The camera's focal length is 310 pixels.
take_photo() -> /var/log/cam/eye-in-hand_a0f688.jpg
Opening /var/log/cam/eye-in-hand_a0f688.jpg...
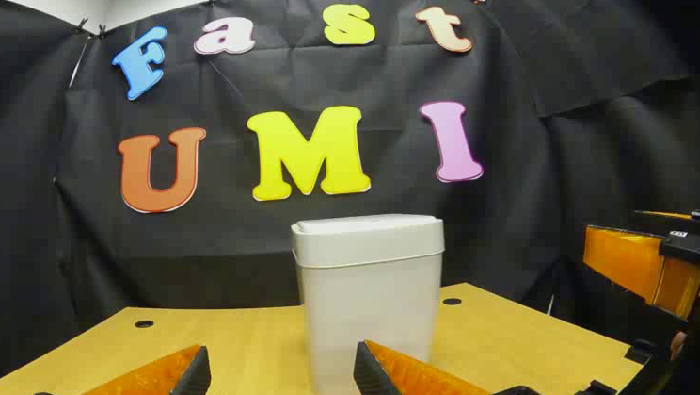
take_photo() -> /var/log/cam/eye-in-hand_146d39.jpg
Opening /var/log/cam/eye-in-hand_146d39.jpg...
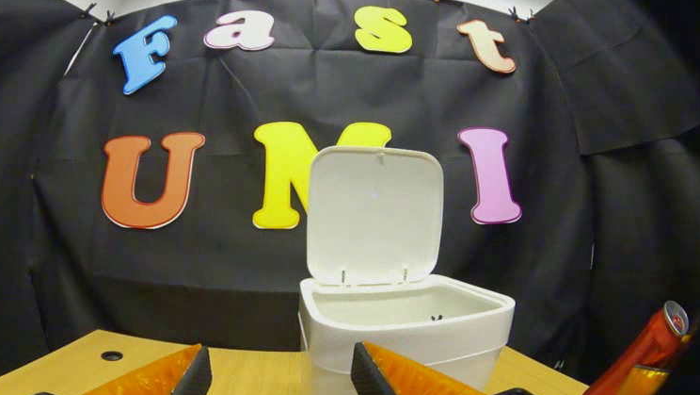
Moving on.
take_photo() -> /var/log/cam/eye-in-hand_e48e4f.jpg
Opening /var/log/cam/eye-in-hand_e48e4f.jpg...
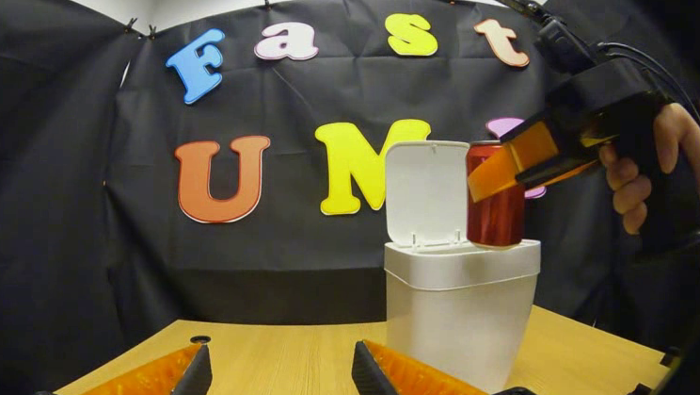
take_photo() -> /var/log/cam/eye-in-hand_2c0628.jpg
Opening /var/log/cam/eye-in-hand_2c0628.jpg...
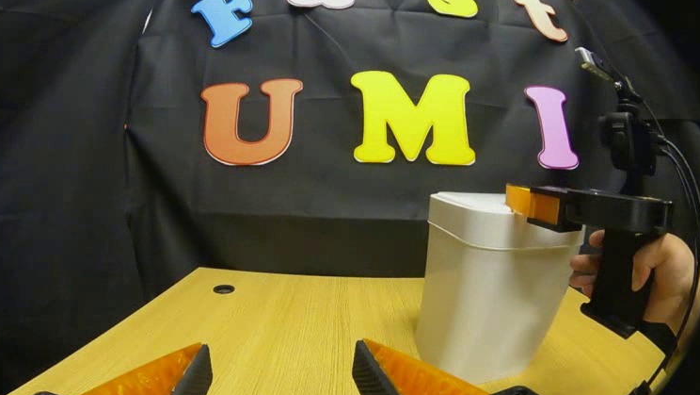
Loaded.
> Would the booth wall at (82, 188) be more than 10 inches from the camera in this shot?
yes
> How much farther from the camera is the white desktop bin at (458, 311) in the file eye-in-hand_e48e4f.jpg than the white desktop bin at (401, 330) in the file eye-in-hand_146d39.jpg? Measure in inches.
4.7 inches
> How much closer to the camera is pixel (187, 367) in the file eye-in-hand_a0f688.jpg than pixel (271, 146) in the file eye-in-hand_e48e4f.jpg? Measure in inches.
28.4 inches
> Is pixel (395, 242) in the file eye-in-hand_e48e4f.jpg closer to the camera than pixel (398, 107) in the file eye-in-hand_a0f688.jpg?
yes
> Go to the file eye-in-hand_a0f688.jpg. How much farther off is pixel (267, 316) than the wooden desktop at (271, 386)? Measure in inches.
approximately 12.8 inches
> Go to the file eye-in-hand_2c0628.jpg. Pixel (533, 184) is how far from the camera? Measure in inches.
approximately 31.0 inches
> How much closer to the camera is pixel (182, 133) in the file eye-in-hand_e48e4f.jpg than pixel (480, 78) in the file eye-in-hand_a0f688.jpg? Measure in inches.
5.4 inches
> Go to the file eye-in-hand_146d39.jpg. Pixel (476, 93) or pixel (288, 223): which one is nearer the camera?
pixel (288, 223)
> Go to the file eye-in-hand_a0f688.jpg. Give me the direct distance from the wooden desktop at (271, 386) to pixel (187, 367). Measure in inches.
approximately 14.6 inches
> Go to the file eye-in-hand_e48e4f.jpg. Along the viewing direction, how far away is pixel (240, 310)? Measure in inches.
approximately 28.3 inches
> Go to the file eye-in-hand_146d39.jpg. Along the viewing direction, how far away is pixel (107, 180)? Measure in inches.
approximately 22.7 inches
